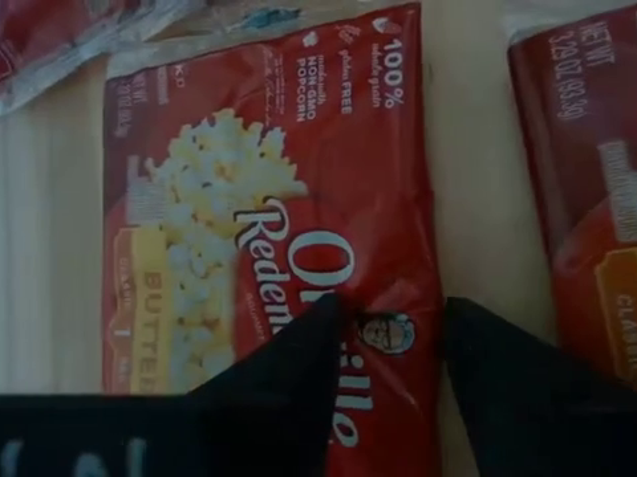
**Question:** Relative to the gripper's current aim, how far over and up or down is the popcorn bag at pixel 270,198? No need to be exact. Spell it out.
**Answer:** left three centimetres, then up three centimetres

